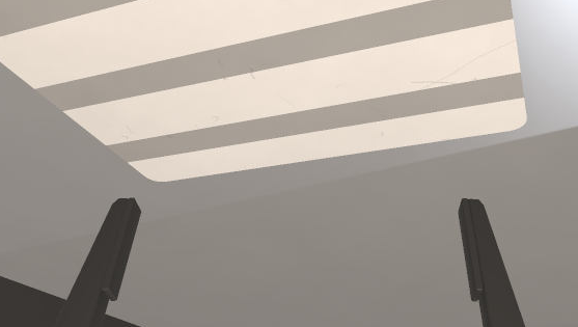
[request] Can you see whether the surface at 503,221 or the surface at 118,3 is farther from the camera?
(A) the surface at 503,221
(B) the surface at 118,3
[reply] A
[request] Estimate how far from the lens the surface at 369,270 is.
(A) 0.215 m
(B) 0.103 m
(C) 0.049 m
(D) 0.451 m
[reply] D
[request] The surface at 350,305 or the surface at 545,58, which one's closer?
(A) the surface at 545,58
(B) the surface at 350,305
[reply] A
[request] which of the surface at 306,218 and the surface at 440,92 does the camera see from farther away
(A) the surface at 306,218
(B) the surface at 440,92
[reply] A
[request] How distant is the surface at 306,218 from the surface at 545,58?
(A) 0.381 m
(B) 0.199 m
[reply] B
